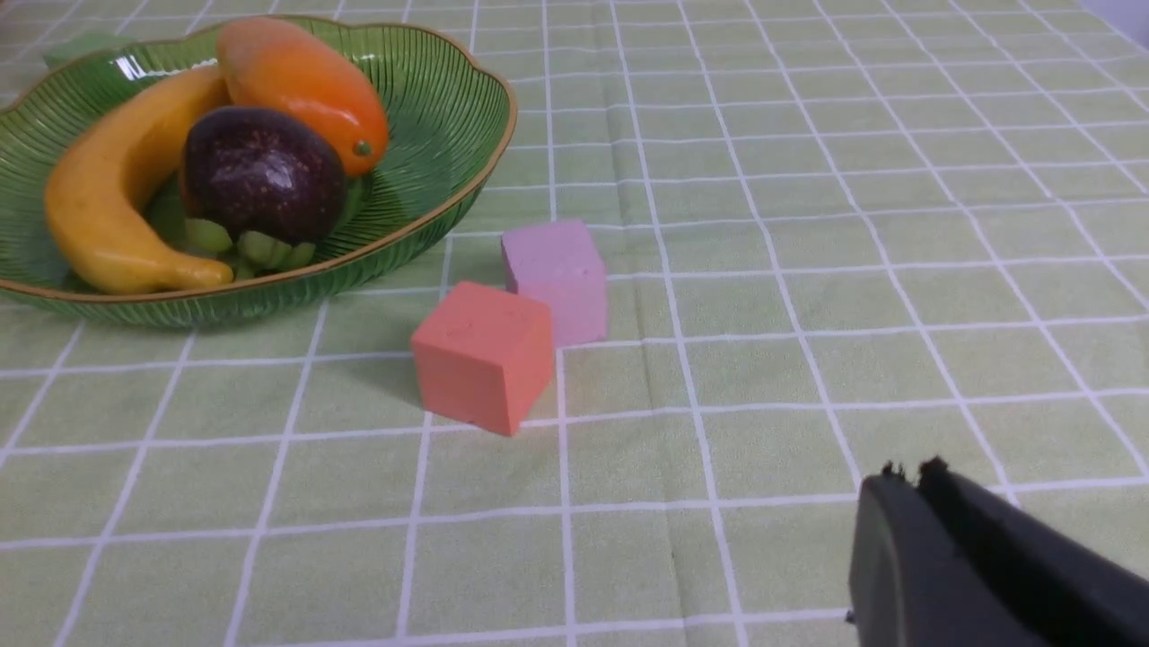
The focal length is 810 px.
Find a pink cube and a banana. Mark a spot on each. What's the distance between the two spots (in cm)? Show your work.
Pink cube: pixel (556, 268), depth ≈ 29.4 cm
Banana: pixel (118, 163), depth ≈ 35.6 cm
Gap across the image ≈ 20.0 cm
Depth gap = 35.6 − 29.4 = 6.2 cm
Total distance = √(gap across the image² + depth gap²) = √(20.0² + 6.2²) = 20.9 cm
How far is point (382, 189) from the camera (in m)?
0.400
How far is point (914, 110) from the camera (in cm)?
44.9
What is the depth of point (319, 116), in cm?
36.0
